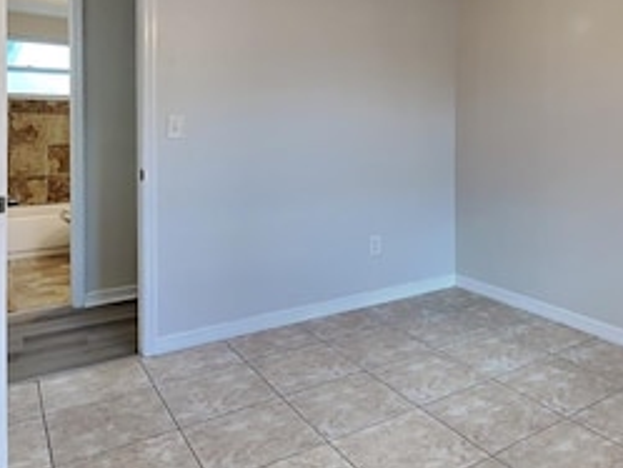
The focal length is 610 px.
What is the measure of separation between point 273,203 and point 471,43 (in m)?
1.65

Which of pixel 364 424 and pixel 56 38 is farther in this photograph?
pixel 56 38

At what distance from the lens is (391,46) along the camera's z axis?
369cm

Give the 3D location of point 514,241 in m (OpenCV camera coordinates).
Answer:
(1.27, 0.04, 3.62)

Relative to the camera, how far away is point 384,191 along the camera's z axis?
3.81 m

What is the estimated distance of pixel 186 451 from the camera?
2.32 metres

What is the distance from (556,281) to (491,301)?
0.53m

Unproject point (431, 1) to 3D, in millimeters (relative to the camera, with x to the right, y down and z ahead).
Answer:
(798, -1515, 3771)

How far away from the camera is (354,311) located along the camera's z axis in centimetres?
374

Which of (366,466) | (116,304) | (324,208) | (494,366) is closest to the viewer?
(366,466)

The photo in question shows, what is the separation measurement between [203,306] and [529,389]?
5.57ft

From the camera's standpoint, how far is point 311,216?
3612 mm

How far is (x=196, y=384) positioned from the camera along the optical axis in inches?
114

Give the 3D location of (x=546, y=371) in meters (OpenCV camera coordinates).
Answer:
(1.10, 0.63, 2.74)

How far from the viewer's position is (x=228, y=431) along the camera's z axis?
2437 millimetres

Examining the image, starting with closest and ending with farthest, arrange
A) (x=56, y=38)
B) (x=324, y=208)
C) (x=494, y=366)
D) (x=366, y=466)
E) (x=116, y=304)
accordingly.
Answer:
(x=366, y=466) → (x=494, y=366) → (x=324, y=208) → (x=116, y=304) → (x=56, y=38)

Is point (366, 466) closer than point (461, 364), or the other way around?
point (366, 466)

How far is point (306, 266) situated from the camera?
363cm

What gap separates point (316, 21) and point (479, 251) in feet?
5.84

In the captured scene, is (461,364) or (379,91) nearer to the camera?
(461,364)

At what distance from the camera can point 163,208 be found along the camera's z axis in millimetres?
3211

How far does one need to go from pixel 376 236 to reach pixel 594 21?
1.79 meters

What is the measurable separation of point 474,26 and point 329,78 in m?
1.05
